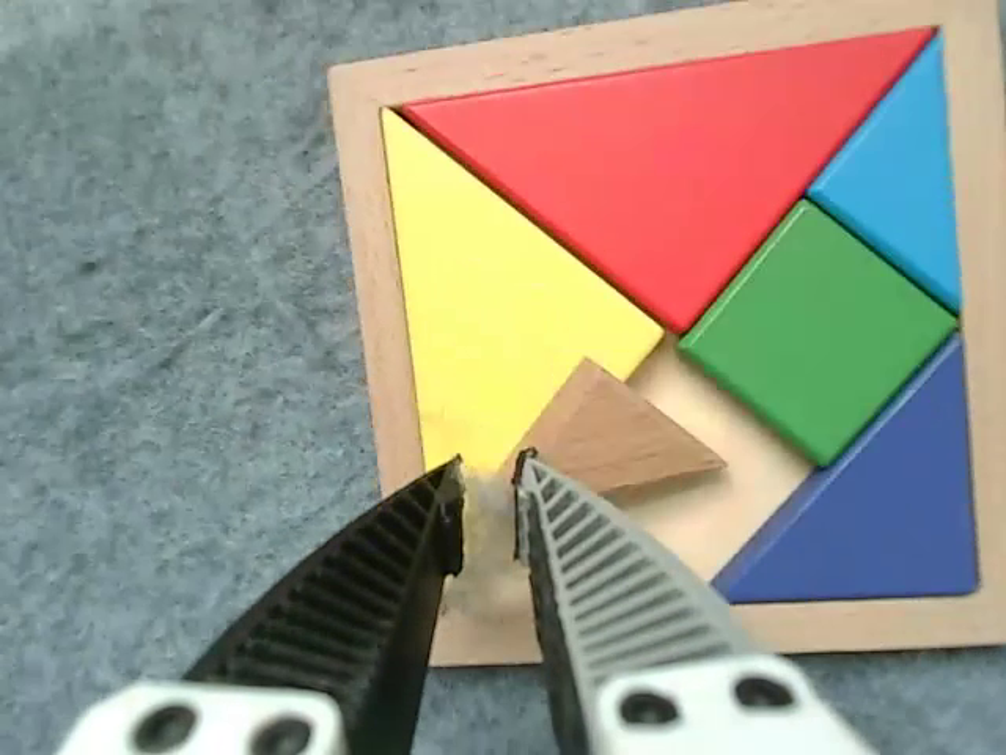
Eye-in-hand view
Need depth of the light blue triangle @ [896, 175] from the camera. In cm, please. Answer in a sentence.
The estimated depth of the light blue triangle @ [896, 175] from the camera is 12 centimeters.

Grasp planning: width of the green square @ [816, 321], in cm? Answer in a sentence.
The real-world width of the green square @ [816, 321] is close to 3 centimeters.

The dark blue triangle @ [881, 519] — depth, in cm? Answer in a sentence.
The dark blue triangle @ [881, 519] lies at roughly 13 centimeters from the camera.

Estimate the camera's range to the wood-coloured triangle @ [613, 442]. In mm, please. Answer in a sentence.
The distance from the camera to the wood-coloured triangle @ [613, 442] is 133 millimeters.

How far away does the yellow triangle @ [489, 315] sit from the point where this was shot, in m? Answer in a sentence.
The camera sees the yellow triangle @ [489, 315] at a depth of 0.14 meters.

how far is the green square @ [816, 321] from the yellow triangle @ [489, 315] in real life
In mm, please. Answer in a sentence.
The vector from the yellow triangle @ [489, 315] to the green square @ [816, 321] has a length of 59 millimeters.

